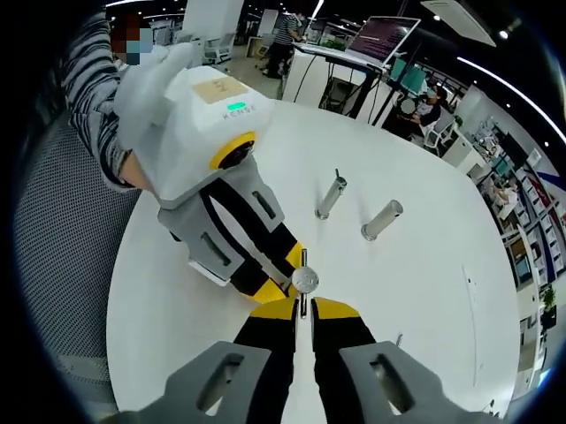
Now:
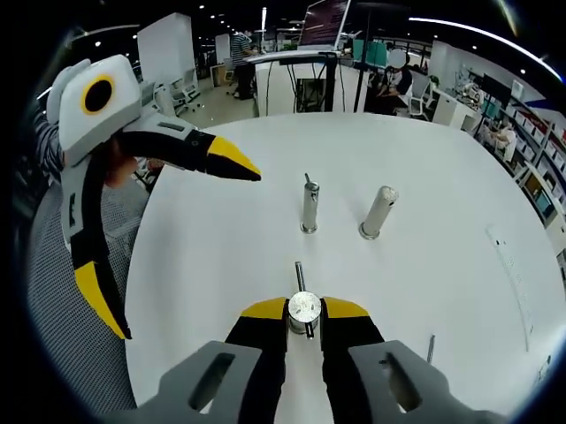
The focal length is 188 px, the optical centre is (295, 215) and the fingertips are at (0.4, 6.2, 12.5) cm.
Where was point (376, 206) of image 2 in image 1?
[383, 214]
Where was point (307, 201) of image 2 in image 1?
[331, 192]
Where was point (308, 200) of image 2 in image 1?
[333, 191]
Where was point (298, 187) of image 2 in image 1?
[323, 177]
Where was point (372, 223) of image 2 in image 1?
[374, 227]
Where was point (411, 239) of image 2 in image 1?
[400, 251]
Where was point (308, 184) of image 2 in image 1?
[339, 178]
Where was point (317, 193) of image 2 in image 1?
[343, 187]
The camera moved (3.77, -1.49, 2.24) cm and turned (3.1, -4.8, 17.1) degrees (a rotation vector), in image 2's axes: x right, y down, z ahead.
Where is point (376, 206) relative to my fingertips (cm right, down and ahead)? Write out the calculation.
In image 1: (383, 214)
Lens distortion: too large to triangulate
Depth by eye ≈ 17.3 cm
Right of the camera ≈ 8.1 cm
Down from the camera ≈ -0.9 cm
From the fingertips = (right, down, depth) - fingertips = (8.1, -0.9, 17.3) - (0.4, 6.2, 12.5) = (7.7, -7.1, 4.8) cm
Between the fingers? no
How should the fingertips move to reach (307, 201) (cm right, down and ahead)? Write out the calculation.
In image 1: (331, 192)
Lens distortion: small
Without the rotation = (331, 192) rotated by (-3.1, 4.8, -17.1) degrees = (340, 190)
Shift in x = 340 - 307 = 33 px
Pixels from centre = 340 - 295 = 45 px
Depth = (focal length × move right - pixels from centre × move ahead) / shift = (188 × 3.77 - 45 × 2.24) / 33 = (708.76 - 100.8) / 33 = 607.96 / 33 = 18.4 cm
Right of the camera = (x - centre x) × depth / focal length = (307 - 295) × 18.4 / 188 = 1.2 cm
Down from the camera = (y - centre y) × depth / focal length = (201 - 215) × 18.4 / 188 = -1.4 cm
From the fingertips = (right, down, depth) - fingertips = (1.2, -1.4, 18.4) - (0.4, 6.2, 12.5) = (0.8, -7.6, 5.9) cm
Between the fingers? no
